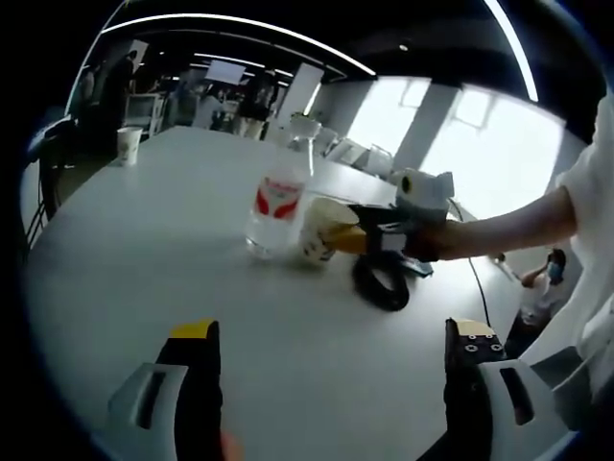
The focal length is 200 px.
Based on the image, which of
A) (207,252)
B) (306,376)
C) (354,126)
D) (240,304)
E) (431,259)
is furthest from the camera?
(354,126)

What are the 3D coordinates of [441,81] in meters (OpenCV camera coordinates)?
(1.834, -2.470, 2.126)

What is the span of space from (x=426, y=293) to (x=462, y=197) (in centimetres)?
234.5

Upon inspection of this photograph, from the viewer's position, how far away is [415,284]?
1.183ft

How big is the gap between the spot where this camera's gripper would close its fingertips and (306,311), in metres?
0.10

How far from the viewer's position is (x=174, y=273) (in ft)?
0.56

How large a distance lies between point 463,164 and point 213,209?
8.995 feet

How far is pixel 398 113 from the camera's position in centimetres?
299.1

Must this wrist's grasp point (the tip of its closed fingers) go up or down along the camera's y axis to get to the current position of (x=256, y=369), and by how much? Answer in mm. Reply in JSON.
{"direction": "down", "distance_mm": 61}

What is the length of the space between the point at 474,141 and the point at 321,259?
2.77 metres

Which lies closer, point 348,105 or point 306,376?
point 306,376

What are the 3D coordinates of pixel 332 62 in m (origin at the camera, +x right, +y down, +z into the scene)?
(0.146, -4.351, 3.720)

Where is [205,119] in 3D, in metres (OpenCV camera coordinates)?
(-1.636, -1.582, 2.056)

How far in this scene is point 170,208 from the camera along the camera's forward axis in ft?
0.81

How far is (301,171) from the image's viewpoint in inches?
8.05

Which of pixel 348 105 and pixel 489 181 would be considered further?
pixel 348 105

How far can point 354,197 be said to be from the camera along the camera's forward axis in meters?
0.67

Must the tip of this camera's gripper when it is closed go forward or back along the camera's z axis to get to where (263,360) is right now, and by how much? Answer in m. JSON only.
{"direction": "forward", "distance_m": 0.022}

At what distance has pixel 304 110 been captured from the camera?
4896 millimetres

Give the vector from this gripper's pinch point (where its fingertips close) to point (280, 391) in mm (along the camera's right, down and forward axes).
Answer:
(-35, 76, 4)

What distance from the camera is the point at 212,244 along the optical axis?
0.23 meters

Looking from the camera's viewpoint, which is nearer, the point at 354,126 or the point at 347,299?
the point at 347,299

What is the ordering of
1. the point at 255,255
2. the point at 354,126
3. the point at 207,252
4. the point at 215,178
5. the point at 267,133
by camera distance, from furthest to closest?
1. the point at 354,126
2. the point at 267,133
3. the point at 215,178
4. the point at 255,255
5. the point at 207,252

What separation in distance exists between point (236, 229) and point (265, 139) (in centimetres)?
300.2

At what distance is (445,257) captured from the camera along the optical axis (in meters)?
0.28

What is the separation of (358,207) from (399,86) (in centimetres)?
405.1

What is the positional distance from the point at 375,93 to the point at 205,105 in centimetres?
332.9
